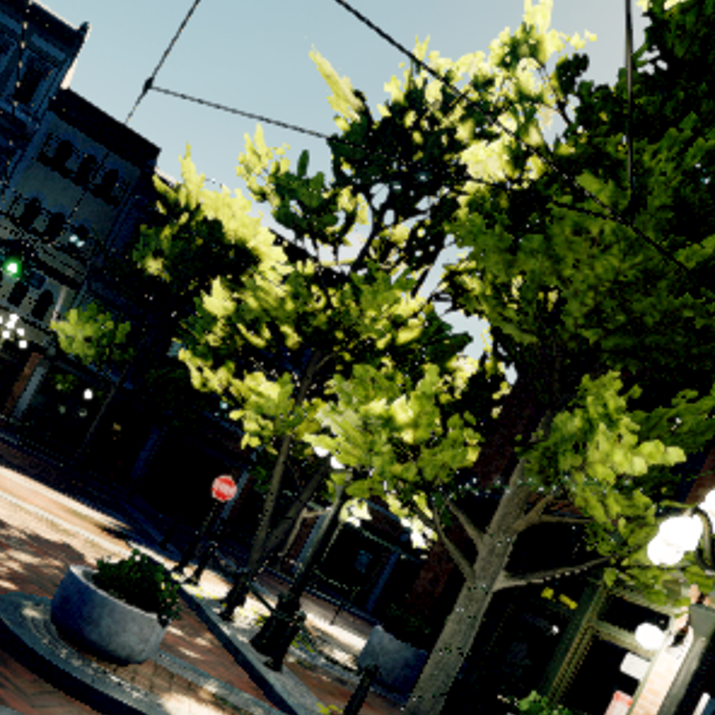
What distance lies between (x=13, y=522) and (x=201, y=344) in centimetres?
458

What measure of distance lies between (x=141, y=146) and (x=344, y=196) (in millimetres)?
16806

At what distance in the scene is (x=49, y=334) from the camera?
26730 millimetres

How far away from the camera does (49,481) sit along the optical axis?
1879cm

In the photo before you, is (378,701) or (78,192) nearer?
(378,701)

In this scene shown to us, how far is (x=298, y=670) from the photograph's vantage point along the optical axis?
10738 mm

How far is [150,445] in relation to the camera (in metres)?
29.2

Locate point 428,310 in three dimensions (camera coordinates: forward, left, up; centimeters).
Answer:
(1753, -136, 94)

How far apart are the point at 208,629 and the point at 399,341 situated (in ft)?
20.2

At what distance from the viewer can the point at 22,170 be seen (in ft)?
90.0

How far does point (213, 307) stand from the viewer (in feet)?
43.7

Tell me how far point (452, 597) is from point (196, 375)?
6.21 metres

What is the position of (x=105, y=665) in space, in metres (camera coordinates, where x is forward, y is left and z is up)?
(6.11, 2.16, -2.64)

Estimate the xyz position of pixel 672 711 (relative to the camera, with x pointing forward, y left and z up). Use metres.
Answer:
(5.67, -2.13, -2.49)

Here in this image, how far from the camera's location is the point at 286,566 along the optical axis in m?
32.2

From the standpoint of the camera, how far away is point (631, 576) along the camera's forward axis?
8680 mm

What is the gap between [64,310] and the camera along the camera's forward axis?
28150 mm

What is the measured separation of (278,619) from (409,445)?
3.83 m

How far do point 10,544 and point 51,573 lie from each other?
0.83 meters
